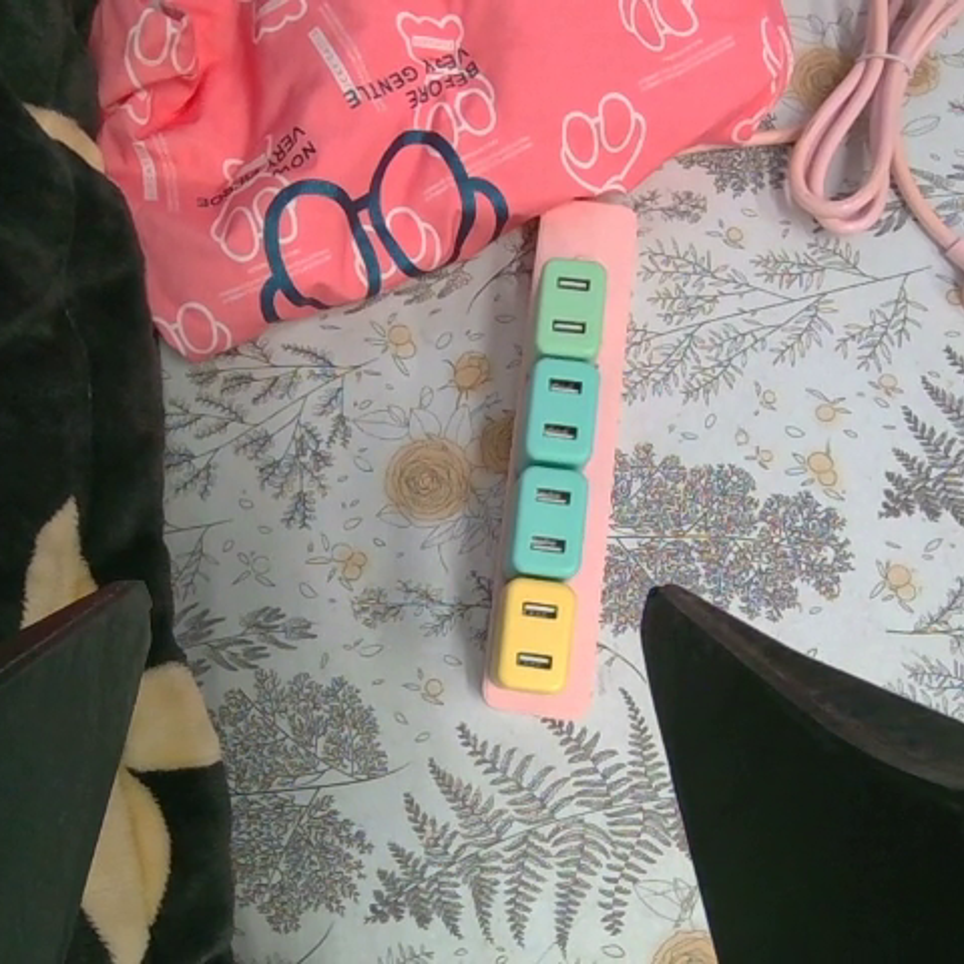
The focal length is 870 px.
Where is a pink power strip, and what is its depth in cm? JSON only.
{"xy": [585, 231], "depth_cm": 38.8}
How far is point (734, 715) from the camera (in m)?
0.11
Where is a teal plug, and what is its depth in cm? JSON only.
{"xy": [551, 507], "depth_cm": 31.7}
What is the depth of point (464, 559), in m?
0.39
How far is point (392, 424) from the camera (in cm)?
40.2
